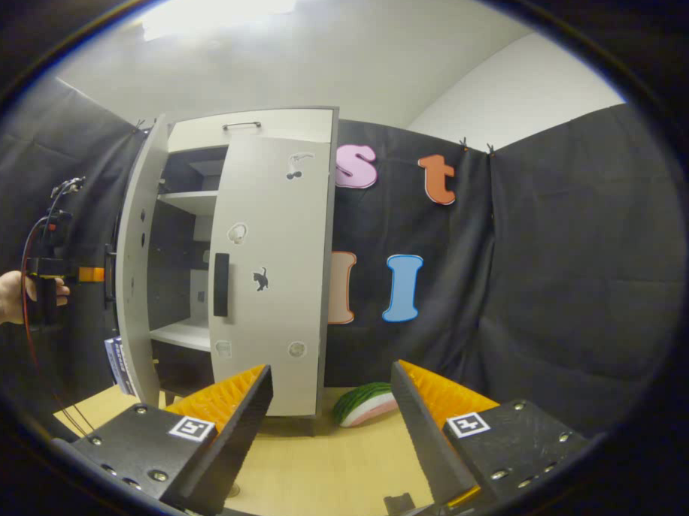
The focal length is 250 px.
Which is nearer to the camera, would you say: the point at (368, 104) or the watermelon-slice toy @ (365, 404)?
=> The watermelon-slice toy @ (365, 404)
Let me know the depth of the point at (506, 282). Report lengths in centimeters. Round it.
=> 87 centimeters
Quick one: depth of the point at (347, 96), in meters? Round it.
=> 1.92 meters
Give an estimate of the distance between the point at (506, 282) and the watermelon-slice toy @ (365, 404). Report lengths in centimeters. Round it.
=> 80 centimeters
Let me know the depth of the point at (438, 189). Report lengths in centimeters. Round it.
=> 97 centimeters
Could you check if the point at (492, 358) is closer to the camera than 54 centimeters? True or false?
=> False
